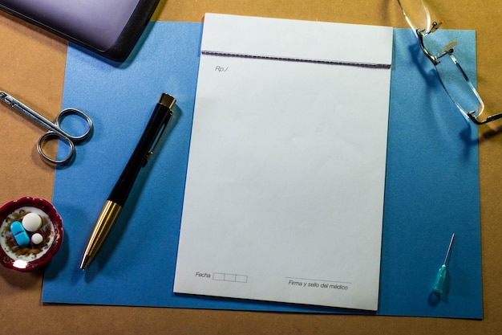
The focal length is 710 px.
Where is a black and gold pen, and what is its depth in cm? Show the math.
Location: (128, 177)
Endpoints: (82, 268), (172, 96)
Span in the image = √((172 − 82)² + (268 − 96)²) = 194 px
True span ≈ 13.4 cm
Distance = focal length × true span ÷ span in the image = 710 × 13.4 ÷ 194 = 49.0 cm
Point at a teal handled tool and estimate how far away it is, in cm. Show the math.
Location: (443, 271)
Endpoints: (436, 292), (454, 234)
Span in the image = √((454 − 436)² + (292 − 234)²) = 61 px
True span ≈ 4.2 cm
Distance = focal length × true span ÷ span in the image = 710 × 4.2 ÷ 61 = 48.9 cm
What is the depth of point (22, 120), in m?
0.50
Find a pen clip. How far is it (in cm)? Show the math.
Location: (157, 140)
Endpoints: (143, 165), (172, 111)
Span in the image = √((172 − 143)² + (165 − 111)²) = 61 px
True span ≈ 4.3 cm
Distance = focal length × true span ÷ span in the image = 710 × 4.3 ÷ 61 = 50.0 cm
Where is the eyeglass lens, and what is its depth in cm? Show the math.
Location: (458, 85)
Endpoints: (441, 57), (476, 115)
Span in the image = √((476 − 441)² + (115 − 57)²) = 68 px
True span ≈ 4.8 cm
Distance = focal length × true span ÷ span in the image = 710 × 4.8 ÷ 68 = 50.1 cm
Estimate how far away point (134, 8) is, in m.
0.50
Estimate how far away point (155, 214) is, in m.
0.50
